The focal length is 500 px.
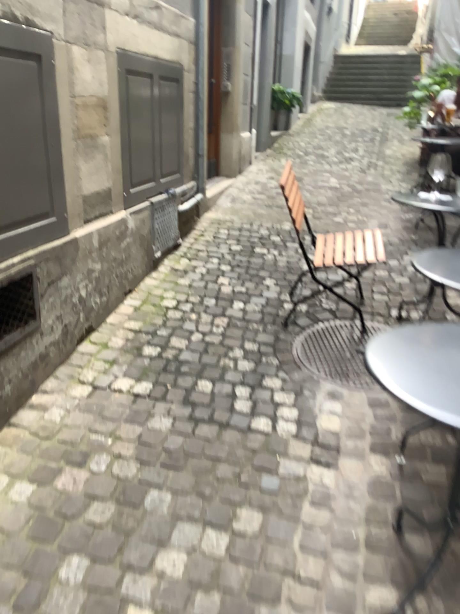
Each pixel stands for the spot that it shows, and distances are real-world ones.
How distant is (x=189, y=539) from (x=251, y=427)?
2.01 feet

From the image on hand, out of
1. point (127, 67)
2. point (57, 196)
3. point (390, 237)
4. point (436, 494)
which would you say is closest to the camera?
point (436, 494)

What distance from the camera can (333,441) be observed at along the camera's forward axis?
2.10 meters

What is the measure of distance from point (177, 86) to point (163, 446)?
2.67m

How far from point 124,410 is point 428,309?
2091 millimetres

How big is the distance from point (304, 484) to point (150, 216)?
2.08 meters

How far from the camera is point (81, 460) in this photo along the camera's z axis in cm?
192

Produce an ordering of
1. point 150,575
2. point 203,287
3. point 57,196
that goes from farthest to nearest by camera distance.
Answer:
point 203,287 > point 57,196 > point 150,575

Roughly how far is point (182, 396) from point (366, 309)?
4.93 feet

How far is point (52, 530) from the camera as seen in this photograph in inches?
64.7

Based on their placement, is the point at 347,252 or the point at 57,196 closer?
the point at 57,196

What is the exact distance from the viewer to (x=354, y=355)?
108 inches

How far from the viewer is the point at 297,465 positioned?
1.97m

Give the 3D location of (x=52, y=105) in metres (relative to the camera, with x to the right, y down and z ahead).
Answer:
(-0.75, -0.83, 2.14)

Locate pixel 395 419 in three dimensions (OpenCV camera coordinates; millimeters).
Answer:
(744, 534, 2246)

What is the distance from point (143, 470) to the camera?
6.24 ft

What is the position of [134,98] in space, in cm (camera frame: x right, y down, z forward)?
(-55, -117, 292)

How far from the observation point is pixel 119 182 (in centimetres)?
287

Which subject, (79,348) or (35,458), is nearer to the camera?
(35,458)

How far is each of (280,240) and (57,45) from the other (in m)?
2.48

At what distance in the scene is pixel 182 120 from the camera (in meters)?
3.78

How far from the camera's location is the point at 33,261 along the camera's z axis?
2.13 meters

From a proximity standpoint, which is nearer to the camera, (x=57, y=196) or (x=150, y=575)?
(x=150, y=575)
